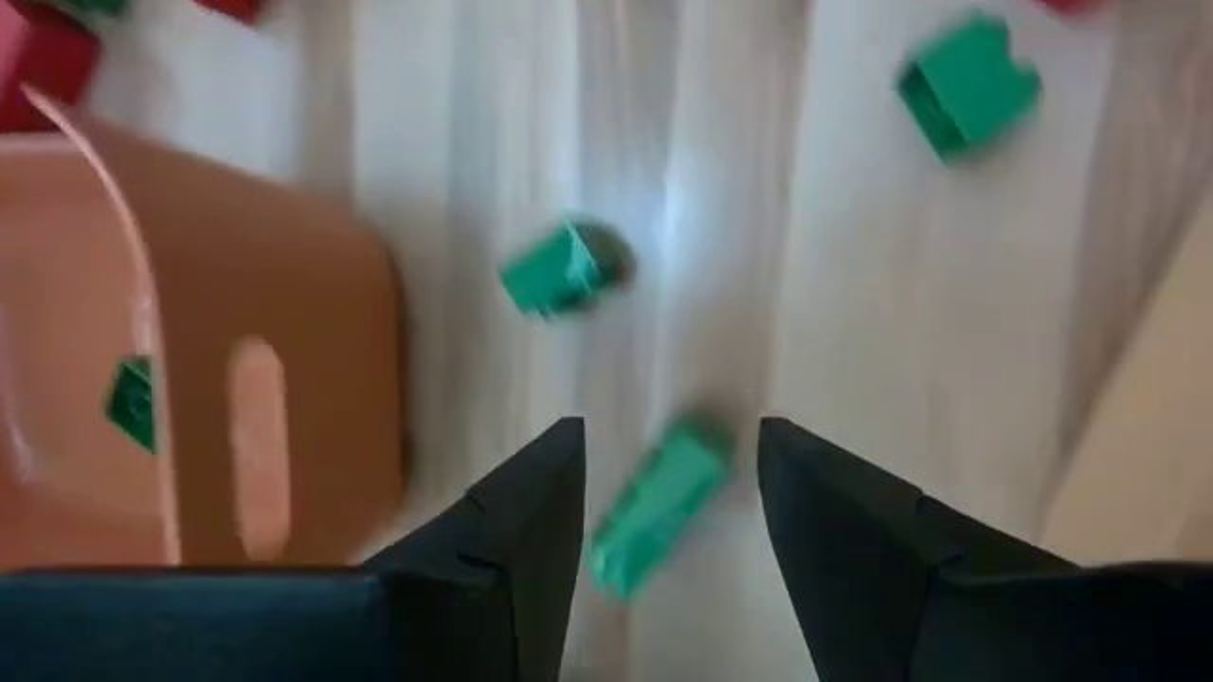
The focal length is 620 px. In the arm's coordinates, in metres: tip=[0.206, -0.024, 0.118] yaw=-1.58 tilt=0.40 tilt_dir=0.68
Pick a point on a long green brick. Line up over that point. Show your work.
Long green brick: at (654, 510)
Where the gripper would land: (727, 384)
Error right in the image ≈ -0.023 m
Error up in the image ≈ -0.041 m
Image right, in the arm's axes = (cos(yaw), sin(yaw)) = (cos(-1.58), sin(-1.58)) = (-0.009, -1.000)
Image up, in the arm's axes = (-sin(yaw), cos(yaw)) = (1.000, -0.009)
Move = error right × image right + error up × image up = -0.023 × (-0.009, -1.000) + (-0.041) × (1.000, -0.009) = (-0.041, 0.023) m
New position = tip + move = (0.206, -0.024) + (-0.041, 0.023) = (0.165, -0.001) m
Distance to move = √((-0.041)² + 0.023²) = 0.047 m
Lined up before moving (within 0.02 m)? 0.047 ≥ 0.02, so no
